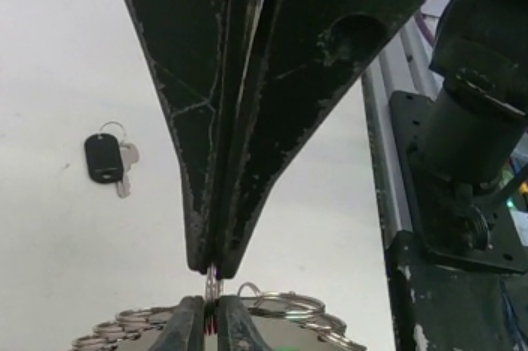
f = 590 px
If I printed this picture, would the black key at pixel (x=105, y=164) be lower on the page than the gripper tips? no
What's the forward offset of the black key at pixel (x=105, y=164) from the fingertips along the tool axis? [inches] approx. 7.4 in
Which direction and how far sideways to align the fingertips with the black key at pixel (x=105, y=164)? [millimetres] left 68 mm
